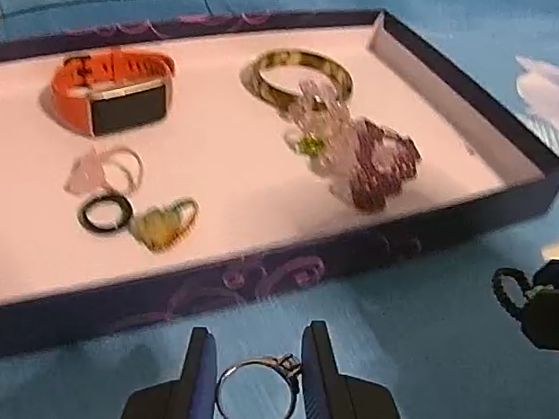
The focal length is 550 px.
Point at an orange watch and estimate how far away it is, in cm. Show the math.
Position in the image: (102, 93)
Edges: (54, 102), (172, 79)
Span in the image = sqrt((172 - 54)**2 + (102 - 79)**2) = 120 px
Physical span ~ 6.2 cm
Distance = focal length * physical span / span in the image = 550 * 6.2 / 120 = 28.4 cm
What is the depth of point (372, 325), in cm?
20.7
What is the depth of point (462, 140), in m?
0.31
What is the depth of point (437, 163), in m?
0.29
